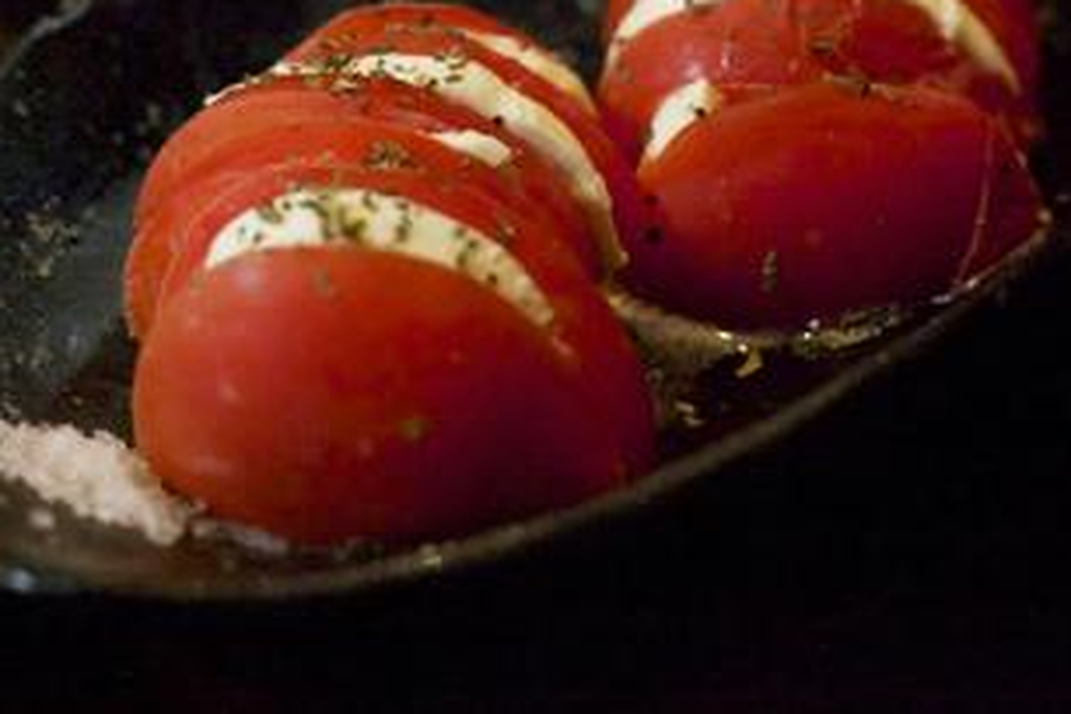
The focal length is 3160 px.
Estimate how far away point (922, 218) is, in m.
0.453
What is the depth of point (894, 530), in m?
0.423
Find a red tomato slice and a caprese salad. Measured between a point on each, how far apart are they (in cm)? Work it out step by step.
Red tomato slice: pixel (379, 400), depth ≈ 39.8 cm
Caprese salad: pixel (533, 190), depth ≈ 43.6 cm
Gap across the image ≈ 3.2 cm
Depth gap = 43.6 - 39.8 = 3.8 cm
Straight-line distance = √(gap across the image² + depth gap²) = √(3.2² + 3.8²) = 5.0 cm
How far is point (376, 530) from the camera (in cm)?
40.0
